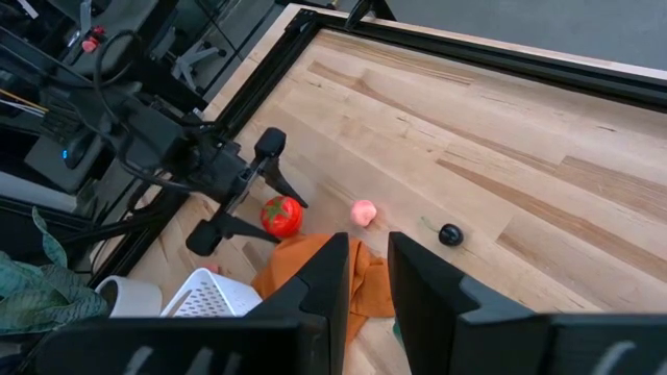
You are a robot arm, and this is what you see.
what's the forward distance to the pink ball at pixel 365,211 from the fingertips along the gripper's pointing direction
Roughly is fine. Answer: 284 millimetres.
How far ahead of the fingertips, in the direction they point, is the tomato at pixel 281,209? Roughly is fine. Answer: 301 millimetres.
Please say if the tomato at pixel 281,209 is on the left or right of the tool. Answer: Left.
